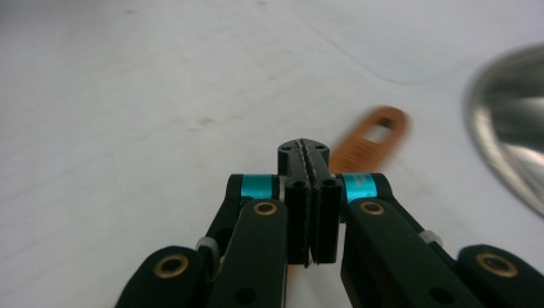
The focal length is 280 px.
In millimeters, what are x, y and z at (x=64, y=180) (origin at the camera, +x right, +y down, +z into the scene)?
(-125, 16, 166)

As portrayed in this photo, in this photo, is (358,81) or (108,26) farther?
(108,26)

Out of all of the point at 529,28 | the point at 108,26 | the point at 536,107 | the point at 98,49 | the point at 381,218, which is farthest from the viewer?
the point at 108,26

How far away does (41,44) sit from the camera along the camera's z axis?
268 millimetres

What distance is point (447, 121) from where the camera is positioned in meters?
0.156

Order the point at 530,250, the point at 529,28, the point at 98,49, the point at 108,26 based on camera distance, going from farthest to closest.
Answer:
the point at 108,26
the point at 98,49
the point at 529,28
the point at 530,250

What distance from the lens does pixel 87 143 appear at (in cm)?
18.2

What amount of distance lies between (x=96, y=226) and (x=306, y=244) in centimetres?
12.5

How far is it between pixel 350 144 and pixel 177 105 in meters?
0.118

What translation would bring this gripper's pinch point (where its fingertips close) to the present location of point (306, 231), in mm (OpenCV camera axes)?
(0, 14, -40)

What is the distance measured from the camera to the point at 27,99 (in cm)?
21.9

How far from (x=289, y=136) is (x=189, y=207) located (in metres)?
0.068

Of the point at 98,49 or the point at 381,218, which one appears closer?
the point at 381,218

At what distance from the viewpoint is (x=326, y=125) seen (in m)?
0.165

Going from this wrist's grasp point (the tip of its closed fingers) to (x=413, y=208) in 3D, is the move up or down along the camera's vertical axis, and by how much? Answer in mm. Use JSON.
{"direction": "down", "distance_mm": 19}

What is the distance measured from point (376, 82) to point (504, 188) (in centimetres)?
9.0

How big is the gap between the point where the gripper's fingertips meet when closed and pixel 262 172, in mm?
42

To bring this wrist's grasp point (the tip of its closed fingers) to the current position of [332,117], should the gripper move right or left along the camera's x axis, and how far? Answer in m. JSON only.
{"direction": "right", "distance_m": 0.028}

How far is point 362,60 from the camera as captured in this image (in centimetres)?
19.4

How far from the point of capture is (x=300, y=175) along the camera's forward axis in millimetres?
76

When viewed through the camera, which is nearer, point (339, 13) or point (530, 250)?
point (530, 250)

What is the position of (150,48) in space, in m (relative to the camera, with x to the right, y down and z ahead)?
(-0.104, -0.090, 0.238)

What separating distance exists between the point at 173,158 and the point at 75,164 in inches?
2.57

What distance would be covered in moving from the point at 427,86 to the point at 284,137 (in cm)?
9.6

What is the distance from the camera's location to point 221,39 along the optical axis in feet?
0.759

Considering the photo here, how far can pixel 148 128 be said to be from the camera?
0.182 metres

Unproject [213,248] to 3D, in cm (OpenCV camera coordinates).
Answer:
(-1.3, 2.2, 6.4)
